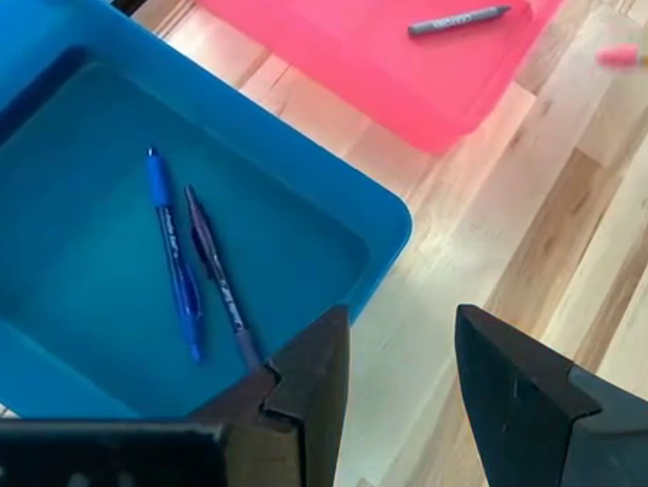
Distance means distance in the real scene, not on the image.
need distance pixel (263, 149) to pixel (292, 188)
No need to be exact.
3 cm
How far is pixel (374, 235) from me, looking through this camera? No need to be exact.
30 cm
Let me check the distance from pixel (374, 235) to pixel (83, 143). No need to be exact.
20 cm
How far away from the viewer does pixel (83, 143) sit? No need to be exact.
32 cm
